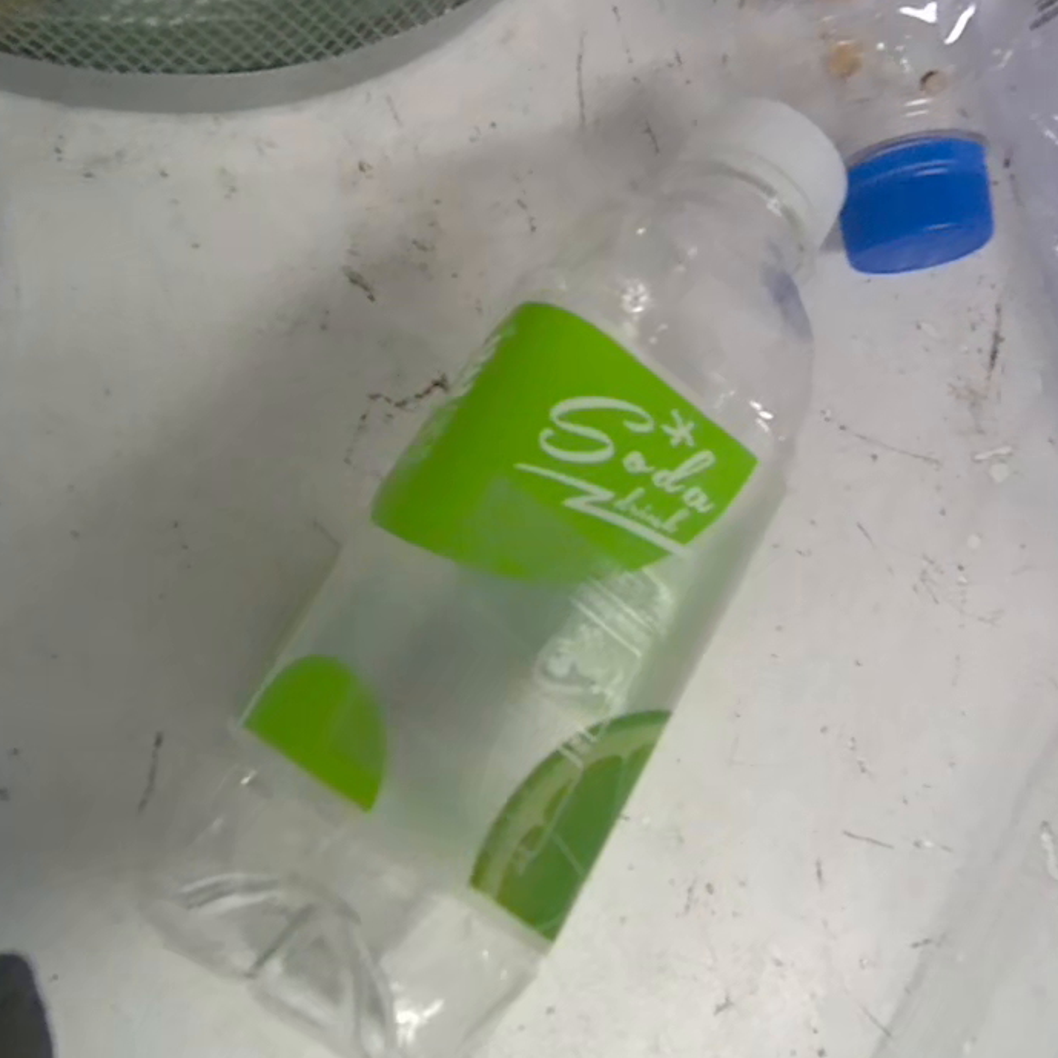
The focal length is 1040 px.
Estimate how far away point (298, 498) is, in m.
0.195
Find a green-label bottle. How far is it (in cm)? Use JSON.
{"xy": [533, 608], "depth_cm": 14.3}
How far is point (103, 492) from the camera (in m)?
0.184
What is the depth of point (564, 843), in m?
0.142
